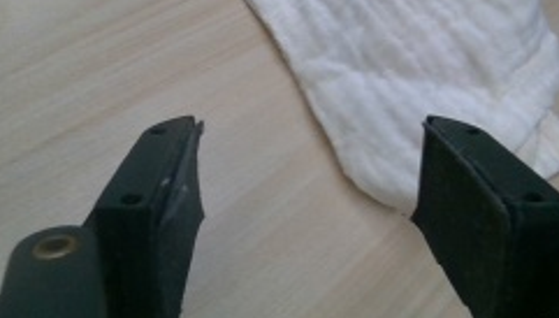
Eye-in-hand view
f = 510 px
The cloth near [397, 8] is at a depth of 19.8 centimeters.
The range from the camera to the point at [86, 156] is 14.8 centimeters.
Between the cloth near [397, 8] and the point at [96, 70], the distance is 11.7 centimeters.
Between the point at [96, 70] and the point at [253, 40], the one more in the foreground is the point at [96, 70].
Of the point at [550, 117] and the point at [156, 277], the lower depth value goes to the point at [156, 277].
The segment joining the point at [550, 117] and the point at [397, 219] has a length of 9.8 centimeters.
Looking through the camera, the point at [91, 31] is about 16.9 centimeters away.
